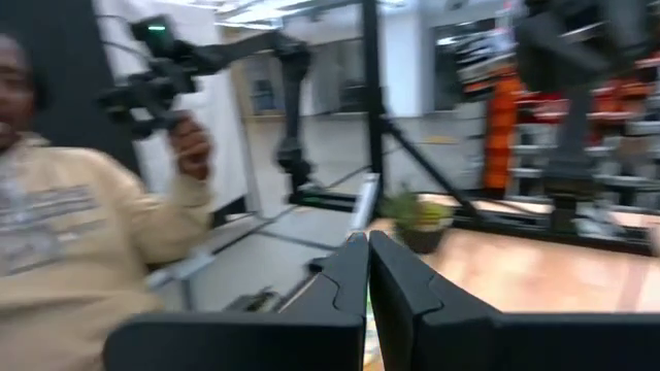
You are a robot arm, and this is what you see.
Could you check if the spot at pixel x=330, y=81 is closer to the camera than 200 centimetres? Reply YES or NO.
NO
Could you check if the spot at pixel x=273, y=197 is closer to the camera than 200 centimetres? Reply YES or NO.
NO
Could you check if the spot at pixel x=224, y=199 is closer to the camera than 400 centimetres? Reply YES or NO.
YES
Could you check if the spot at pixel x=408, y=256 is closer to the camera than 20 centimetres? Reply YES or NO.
YES
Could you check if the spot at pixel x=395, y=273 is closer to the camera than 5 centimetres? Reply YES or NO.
NO
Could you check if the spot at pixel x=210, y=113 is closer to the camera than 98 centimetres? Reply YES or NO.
NO
